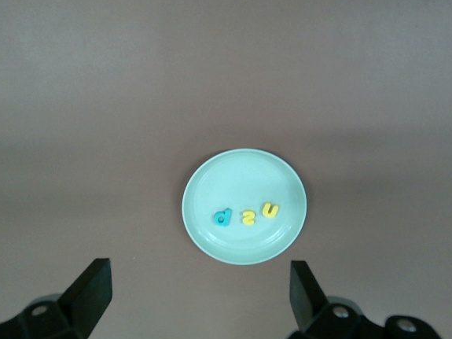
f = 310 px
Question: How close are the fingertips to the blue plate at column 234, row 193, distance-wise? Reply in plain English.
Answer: The blue plate at column 234, row 193 sits 336mm from the gripper's fingertips.

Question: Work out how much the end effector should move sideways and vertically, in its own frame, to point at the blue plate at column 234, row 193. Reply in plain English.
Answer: In gripper coordinates, pointing the fingers straight at the blue plate at column 234, row 193 calls for a shift of 32mm to the right and 40mm down.

